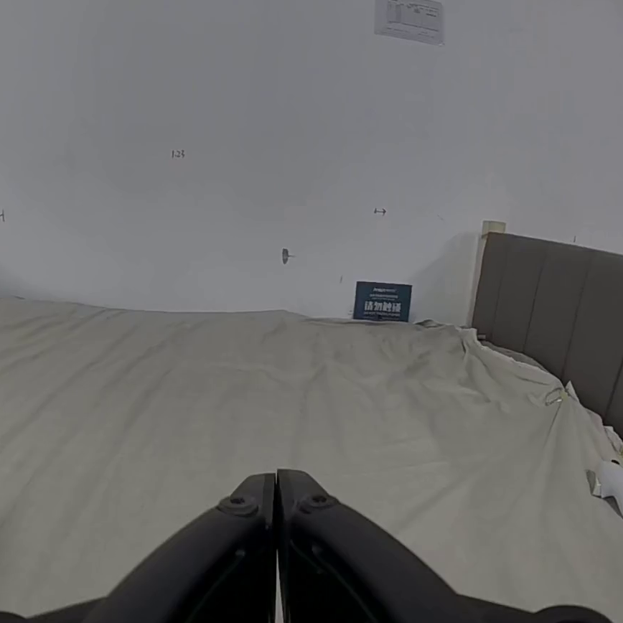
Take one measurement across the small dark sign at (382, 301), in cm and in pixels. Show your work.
Physical size: about 17.7 cm
Endpoints: (354, 300), (410, 303)
Size in pixels = sqrt((410 - 354)^2 + (303 - 300)^2) = 56 px
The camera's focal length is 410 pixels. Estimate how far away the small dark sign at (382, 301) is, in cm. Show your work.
Distance = focal length * physical size / size in pixels = 410 * 17.7 / 56 = 129.6 cm
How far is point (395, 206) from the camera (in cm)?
116.8
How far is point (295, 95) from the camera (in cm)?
109.4
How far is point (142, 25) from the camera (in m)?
1.03
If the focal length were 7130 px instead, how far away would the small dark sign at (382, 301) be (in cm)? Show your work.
Distance = focal length * physical size / size in pixels = 7130 * 17.7 / 56 = 2253.6 cm
